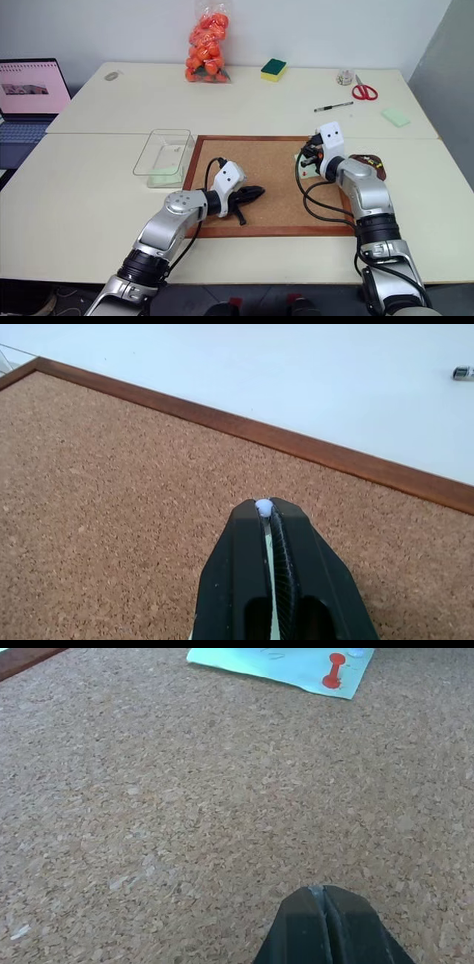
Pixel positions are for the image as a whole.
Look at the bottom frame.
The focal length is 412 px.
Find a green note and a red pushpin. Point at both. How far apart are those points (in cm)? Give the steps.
Green note: at (264, 651), depth ≈ 18.7 cm
Red pushpin: at (334, 670), depth ≈ 16.7 cm
Offset in the image plane ≈ 3.4 cm
Depth offset = 18.7 − 16.7 = 2.0 cm
Total distance = √(offset in the image plane² + depth offset²) = √(3.4² + 2.0²) = 3.9 cm
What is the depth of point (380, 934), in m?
0.077
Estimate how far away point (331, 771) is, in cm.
13.8
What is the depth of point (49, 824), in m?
0.121
